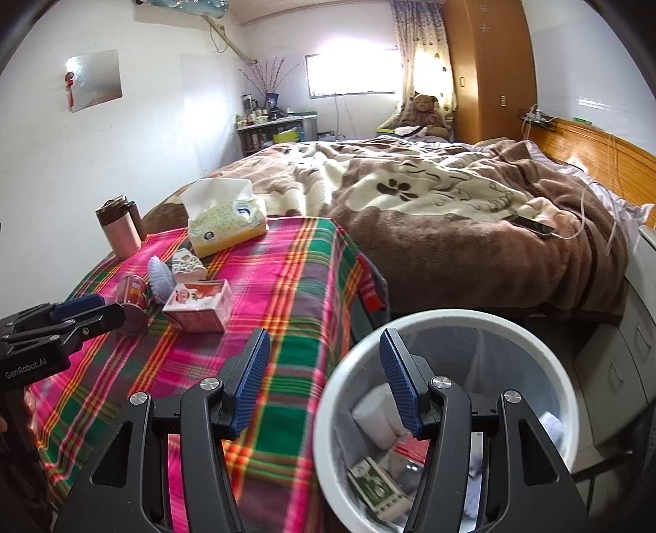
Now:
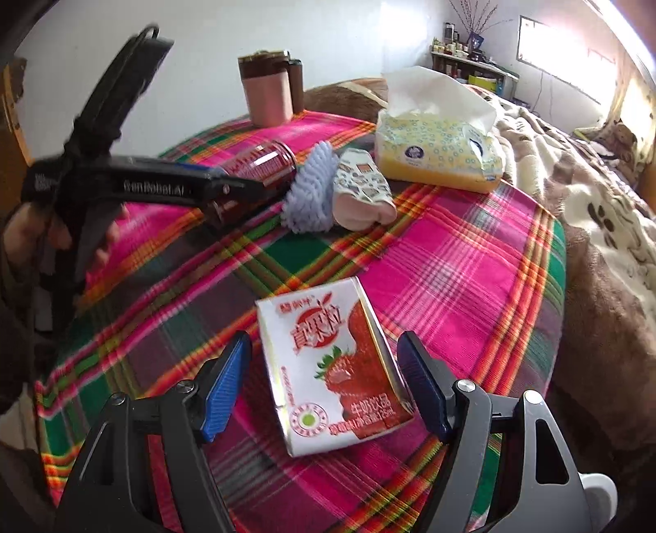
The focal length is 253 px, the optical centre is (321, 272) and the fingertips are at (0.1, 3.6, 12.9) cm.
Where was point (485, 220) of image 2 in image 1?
[262, 248]
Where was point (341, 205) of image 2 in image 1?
[177, 280]
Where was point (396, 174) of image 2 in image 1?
[207, 252]
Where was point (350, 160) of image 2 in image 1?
[177, 257]
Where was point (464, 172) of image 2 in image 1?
[239, 230]
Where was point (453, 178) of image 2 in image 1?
[235, 238]
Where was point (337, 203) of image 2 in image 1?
[176, 278]
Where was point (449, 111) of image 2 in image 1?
[222, 199]
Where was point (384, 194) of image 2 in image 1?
[197, 264]
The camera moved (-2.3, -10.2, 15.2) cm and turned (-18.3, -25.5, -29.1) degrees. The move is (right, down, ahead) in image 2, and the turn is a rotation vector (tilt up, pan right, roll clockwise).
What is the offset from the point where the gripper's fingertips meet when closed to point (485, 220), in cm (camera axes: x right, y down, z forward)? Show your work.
Match in image 1: (262, 248)
Lens distortion: too large to triangulate
Estimated depth ≈ 19.6 cm
Right of the camera ≈ 15.2 cm
Down from the camera ≈ -4.8 cm
From the fingertips = (right, down, depth) - fingertips = (15.2, -4.8, 19.6) - (0.1, 3.6, 12.9) = (15.1, -8.4, 6.7) cm
Is that point where the fingertips would close? no
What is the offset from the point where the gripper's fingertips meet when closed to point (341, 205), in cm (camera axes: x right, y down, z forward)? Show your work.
Match in image 1: (177, 280)
Lens distortion: too large to triangulate
Estimated depth ≈ 17.4 cm
Right of the camera = (x - centre x) · depth / focal length = (341 - 321) · 17.4 / 253 = 1.4 cm
Down from the camera = (y - centre y) · depth / focal length = (205 - 272) · 17.4 / 253 = -4.6 cm
From the fingertips = (right, down, depth) - fingertips = (1.4, -4.6, 17.4) - (0.1, 3.6, 12.9) = (1.3, -8.2, 4.5) cm
Is that point where the fingertips would close? no
